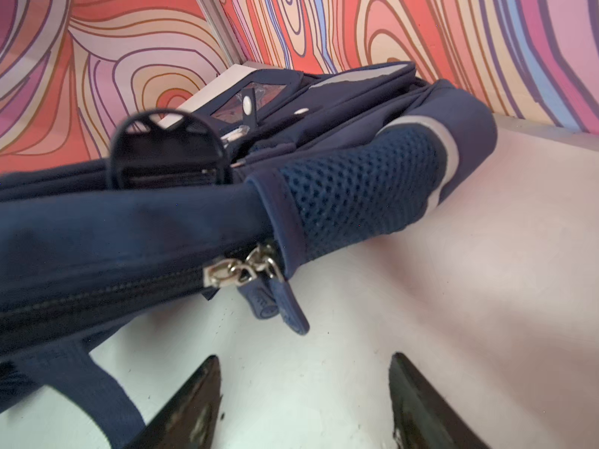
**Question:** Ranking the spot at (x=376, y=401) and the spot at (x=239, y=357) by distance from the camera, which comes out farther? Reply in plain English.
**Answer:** I'd go with the spot at (x=239, y=357).

